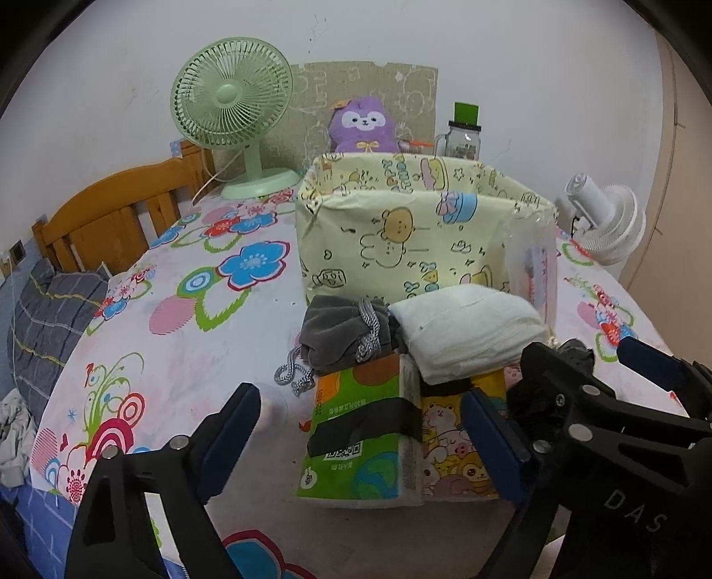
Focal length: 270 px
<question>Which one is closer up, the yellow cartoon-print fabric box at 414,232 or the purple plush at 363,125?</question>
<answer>the yellow cartoon-print fabric box</answer>
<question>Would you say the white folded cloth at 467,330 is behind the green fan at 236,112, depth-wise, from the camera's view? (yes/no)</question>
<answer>no</answer>
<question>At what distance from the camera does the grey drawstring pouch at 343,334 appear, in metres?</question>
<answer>0.155 m</answer>
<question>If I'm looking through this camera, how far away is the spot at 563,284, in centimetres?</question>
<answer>25.2 cm</answer>
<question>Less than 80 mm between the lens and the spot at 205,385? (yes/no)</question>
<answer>no</answer>
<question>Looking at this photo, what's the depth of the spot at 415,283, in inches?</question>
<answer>7.8 in</answer>
